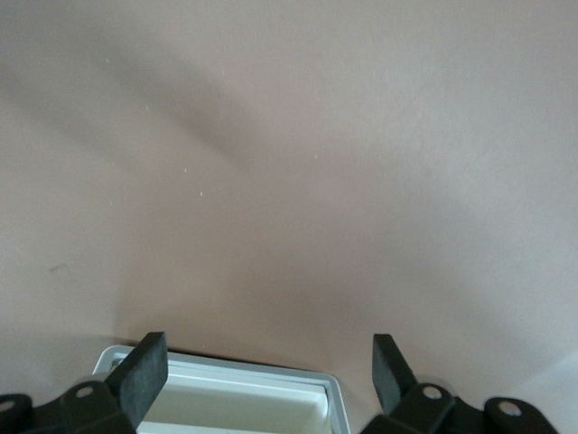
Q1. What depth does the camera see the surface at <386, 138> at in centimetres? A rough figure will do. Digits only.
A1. 31

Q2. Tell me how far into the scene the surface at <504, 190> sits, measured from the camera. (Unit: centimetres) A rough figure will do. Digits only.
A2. 34

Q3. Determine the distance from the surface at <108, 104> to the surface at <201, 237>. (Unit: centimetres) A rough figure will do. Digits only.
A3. 14

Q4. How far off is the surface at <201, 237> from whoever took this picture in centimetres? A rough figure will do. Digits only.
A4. 35

